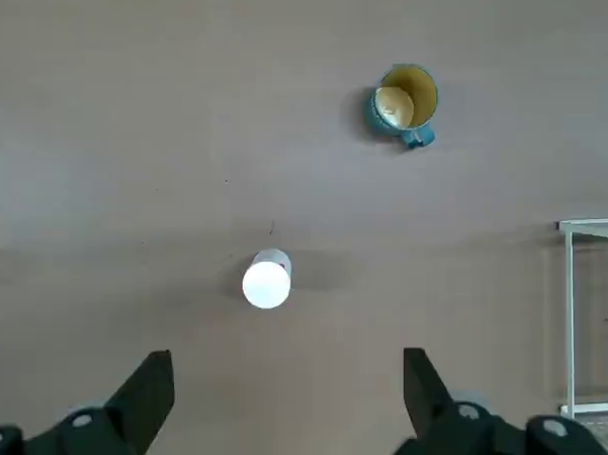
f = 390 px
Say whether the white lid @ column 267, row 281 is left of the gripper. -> yep
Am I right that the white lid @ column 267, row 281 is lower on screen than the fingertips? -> nope
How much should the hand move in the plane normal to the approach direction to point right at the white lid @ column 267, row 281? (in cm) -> left 4.7 cm; down 6.3 cm
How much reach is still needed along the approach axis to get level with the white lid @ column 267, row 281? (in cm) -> around 31.1 cm
